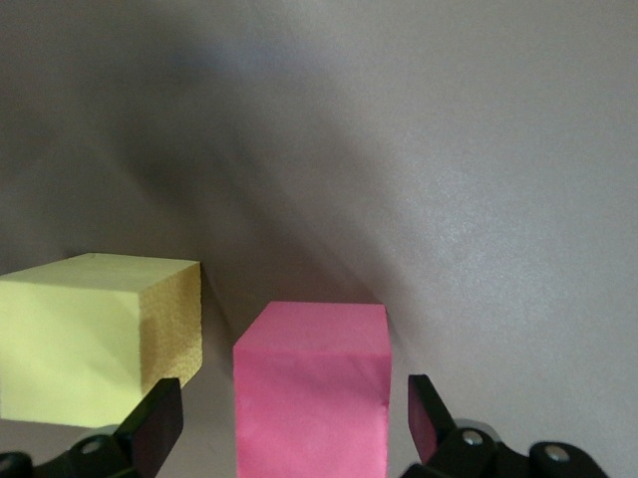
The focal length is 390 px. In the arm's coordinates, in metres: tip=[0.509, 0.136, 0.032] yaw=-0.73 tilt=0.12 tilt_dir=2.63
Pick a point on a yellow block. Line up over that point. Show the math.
Yellow block: at (96, 326)
Spot straight below the gripper: (295, 380)
Error right in the image ≈ -0.072 m
Error up in the image ≈ 0.031 m
Image right, in the arm's axes = (cos(yaw), sin(yaw)) = (cos(-0.73), sin(-0.73)) = (0.745, -0.667)
Image up, in the arm's axes = (-sin(yaw), cos(yaw)) = (0.667, 0.745)
Move = error right · image right + error up · image up = -0.072 · (0.745, -0.667) + 0.031 · (0.667, 0.745) = (-0.033, 0.071) m
New position = tip + move = (0.509, 0.136) + (-0.033, 0.071) = (0.476, 0.207) m
Distance to move = √((-0.033)² + 0.071²) = 0.078 m
Lined up before moving (within 0.02 m)? 0.078 ≥ 0.02, so no
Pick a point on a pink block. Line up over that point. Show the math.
Pink block: at (313, 362)
Spot straight below the gripper: (295, 380)
Error right in the image ≈ 0.010 m
Error up in the image ≈ 0.019 m
Image right, in the arm's axes = (cos(yaw), sin(yaw)) = (cos(-0.73), sin(-0.73)) = (0.745, -0.667)
Image up, in the arm's axes = (-sin(yaw), cos(yaw)) = (0.667, 0.745)
Move = error right · image right + error up · image up = 0.010 · (0.745, -0.667) + 0.019 · (0.667, 0.745) = (0.020, 0.007) m
New position = tip + move = (0.509, 0.136) + (0.020, 0.007) = (0.529, 0.143) m
Distance to move = √(0.020² + 0.007²) = 0.021 m
Lined up before moving (within 0.02 m)? 0.021 ≥ 0.02, so no
